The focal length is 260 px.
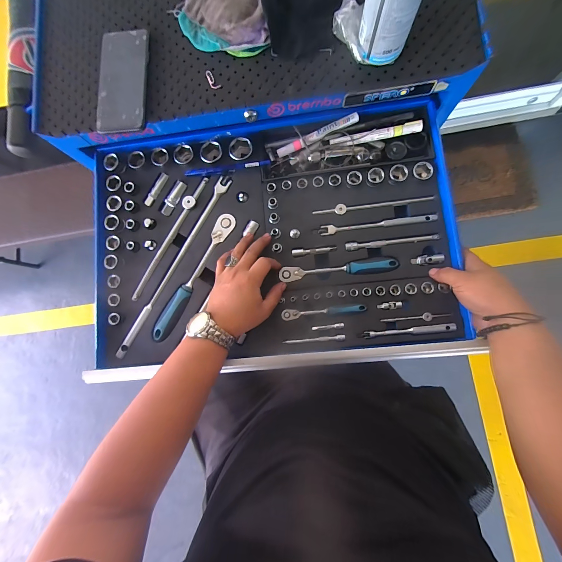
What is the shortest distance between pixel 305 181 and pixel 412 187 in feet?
0.576

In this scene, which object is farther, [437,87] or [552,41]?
[552,41]

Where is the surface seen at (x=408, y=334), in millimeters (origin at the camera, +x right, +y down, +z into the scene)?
(196, 83, 404)

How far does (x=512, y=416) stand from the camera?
0.314 metres

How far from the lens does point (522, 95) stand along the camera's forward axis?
132.1 cm

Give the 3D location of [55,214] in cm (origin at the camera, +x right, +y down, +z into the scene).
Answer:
(-100.7, -29.9, 117.4)

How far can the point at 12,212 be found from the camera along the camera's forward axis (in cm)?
104.4

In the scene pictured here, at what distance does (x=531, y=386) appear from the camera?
29.4 centimetres

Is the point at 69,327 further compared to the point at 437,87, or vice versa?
the point at 69,327

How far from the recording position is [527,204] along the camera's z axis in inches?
47.91

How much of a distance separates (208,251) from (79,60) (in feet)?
1.186

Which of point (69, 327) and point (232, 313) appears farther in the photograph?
point (69, 327)

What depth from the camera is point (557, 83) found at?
1.282m

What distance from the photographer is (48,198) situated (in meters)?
1.128

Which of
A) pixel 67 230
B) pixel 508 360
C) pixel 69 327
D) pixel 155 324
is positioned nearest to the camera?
pixel 508 360

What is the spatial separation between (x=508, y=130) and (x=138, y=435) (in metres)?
1.806

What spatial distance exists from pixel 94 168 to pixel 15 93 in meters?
0.187

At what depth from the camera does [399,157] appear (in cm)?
42.8

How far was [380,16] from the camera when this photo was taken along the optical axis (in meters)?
0.314

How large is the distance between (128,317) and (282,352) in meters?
0.271

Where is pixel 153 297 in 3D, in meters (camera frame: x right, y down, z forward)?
(-0.219, 0.029, 0.453)

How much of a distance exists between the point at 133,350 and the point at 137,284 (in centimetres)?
11.3

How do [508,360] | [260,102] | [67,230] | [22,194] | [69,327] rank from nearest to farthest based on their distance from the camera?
[508,360]
[260,102]
[22,194]
[67,230]
[69,327]
